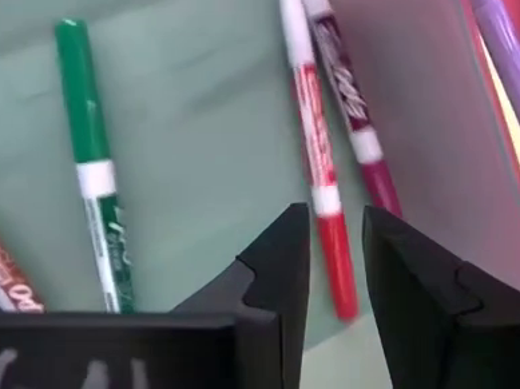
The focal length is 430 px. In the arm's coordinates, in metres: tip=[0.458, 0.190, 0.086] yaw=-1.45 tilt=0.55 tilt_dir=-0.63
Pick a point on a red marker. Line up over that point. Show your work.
Red marker: at (314, 149)
Where the gripper would land: (266, 208)
Gap right in the image ≈ 0.017 m
Gap up in the image ≈ 0.023 m
Image right, in the arm's axes = (cos(yaw), sin(yaw)) = (cos(-1.45), sin(-1.45)) = (0.121, -0.993)
Image up, in the arm's axes = (-sin(yaw), cos(yaw)) = (0.993, 0.121)
Move = gap right * image right + gap up * image up = 0.017 * (0.121, -0.993) + 0.023 * (0.993, 0.121) = (0.025, -0.014) m
Target = tip + move = (0.458, 0.190) + (0.025, -0.014) = (0.483, 0.176) m
Length of the move = sqrt(0.025^2 + (-0.014)^2) = 0.029 m
Lined up to begin with (within 0.02 m)? 0.029 >= 0.02, so no
